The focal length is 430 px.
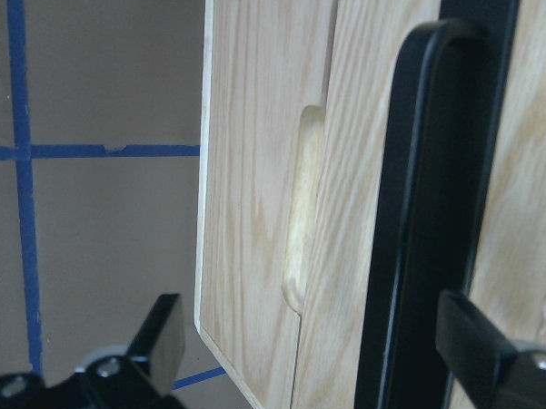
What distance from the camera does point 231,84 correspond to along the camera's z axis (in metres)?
0.307

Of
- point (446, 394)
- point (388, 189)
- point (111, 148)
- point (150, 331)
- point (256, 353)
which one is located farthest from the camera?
point (111, 148)

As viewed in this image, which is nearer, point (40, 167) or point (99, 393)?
point (99, 393)

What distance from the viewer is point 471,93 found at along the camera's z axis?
0.474 ft

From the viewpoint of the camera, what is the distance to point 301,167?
0.797ft

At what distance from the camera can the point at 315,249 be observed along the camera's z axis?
23.4 cm

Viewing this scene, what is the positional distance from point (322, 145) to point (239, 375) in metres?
0.211

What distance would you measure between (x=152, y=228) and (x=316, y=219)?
186mm

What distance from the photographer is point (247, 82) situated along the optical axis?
286mm

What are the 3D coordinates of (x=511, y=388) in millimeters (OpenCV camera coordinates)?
(51, 39, 89)

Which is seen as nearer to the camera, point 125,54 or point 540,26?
point 540,26

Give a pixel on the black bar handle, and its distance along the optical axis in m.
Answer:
(417, 213), 0.139 m

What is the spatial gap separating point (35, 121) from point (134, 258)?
13.3 centimetres

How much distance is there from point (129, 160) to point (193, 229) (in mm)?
87

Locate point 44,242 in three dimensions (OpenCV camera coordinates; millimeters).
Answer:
(-174, 29, 325)

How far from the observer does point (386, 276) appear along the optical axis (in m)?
0.146

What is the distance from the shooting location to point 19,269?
1.054 ft

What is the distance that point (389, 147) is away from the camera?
0.139 meters
